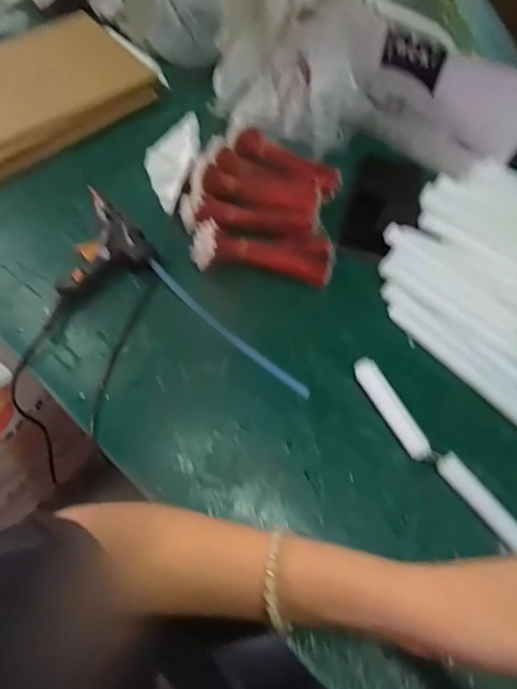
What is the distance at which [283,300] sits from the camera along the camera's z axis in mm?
463

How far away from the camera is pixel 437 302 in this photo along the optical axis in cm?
47.8

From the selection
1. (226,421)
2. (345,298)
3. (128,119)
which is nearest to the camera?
(226,421)

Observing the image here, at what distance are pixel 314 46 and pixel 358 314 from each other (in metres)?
0.310

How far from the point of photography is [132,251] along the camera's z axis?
1.533ft

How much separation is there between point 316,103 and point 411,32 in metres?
0.109

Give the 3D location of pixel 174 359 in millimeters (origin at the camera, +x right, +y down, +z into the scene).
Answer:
(-80, 14, 436)

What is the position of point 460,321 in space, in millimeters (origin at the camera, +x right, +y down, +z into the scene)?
(197, -24, 476)

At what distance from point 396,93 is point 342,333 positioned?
0.968ft

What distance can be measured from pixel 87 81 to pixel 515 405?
1.998 feet

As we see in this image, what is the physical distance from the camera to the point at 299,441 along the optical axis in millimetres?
409

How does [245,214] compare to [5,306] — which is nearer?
[5,306]

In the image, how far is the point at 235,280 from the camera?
468mm

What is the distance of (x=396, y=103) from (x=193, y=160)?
0.804ft

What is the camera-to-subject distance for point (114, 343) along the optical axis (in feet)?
1.439

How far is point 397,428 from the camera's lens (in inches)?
16.36

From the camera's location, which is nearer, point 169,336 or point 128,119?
point 169,336

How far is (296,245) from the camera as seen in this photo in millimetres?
479

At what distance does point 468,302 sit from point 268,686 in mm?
467

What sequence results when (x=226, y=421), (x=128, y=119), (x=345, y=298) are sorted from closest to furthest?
(x=226, y=421), (x=345, y=298), (x=128, y=119)

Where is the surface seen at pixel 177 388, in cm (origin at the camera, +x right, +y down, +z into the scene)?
(-7.5, 4.0, 42.3)

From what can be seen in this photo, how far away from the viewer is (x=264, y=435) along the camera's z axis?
41.2 centimetres

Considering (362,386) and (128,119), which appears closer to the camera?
(362,386)
